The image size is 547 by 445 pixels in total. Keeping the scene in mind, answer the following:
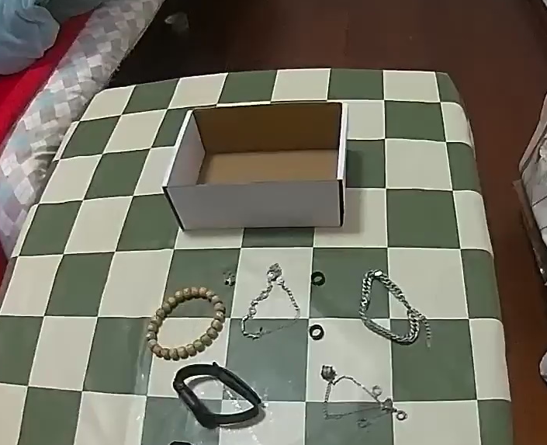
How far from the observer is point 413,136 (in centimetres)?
57.3

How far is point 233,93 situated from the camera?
672 mm

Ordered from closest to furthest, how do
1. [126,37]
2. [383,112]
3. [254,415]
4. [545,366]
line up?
[254,415], [383,112], [545,366], [126,37]

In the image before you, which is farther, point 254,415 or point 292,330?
point 292,330

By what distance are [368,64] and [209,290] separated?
1158 millimetres

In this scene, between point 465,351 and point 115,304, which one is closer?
point 465,351

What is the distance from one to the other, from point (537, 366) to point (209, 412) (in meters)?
0.705

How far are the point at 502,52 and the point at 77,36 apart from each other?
129.7cm

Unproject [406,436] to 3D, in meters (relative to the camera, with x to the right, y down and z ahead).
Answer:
(0.107, 0.178, 0.361)

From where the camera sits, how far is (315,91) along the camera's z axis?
650mm

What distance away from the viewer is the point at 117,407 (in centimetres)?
41.8

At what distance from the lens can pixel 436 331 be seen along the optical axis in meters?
0.414

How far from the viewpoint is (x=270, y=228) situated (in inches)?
20.23

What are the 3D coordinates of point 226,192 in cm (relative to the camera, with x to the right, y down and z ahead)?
(-4.9, -3.1, 48.9)

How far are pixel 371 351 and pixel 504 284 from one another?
25.11 inches

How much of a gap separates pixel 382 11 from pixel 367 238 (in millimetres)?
1437

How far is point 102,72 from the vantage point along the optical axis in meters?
0.832

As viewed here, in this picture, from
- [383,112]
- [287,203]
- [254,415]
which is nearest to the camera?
[254,415]

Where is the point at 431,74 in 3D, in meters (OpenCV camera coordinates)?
(0.217, -0.222, 0.650)

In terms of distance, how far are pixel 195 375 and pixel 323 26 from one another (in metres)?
1.458

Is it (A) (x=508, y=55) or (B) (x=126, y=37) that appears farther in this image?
(A) (x=508, y=55)

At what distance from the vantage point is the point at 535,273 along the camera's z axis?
0.918 meters

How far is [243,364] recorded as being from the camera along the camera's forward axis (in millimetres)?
425
